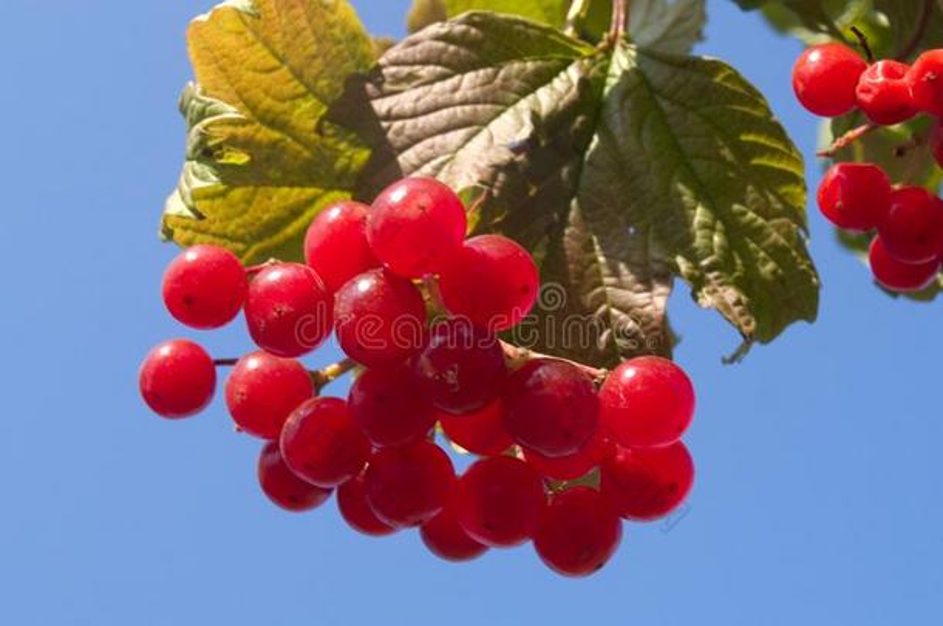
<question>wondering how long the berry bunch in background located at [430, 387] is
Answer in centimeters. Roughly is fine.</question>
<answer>5cm</answer>
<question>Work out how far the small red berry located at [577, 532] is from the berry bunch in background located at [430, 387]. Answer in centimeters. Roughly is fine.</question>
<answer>2cm</answer>
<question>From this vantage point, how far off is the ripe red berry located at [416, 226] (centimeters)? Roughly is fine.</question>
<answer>16cm</answer>
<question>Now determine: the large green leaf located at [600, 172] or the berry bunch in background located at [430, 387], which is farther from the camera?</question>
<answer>the large green leaf</answer>
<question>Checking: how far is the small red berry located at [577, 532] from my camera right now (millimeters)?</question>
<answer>167mm</answer>
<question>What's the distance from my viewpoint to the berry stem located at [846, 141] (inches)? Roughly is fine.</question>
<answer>8in</answer>
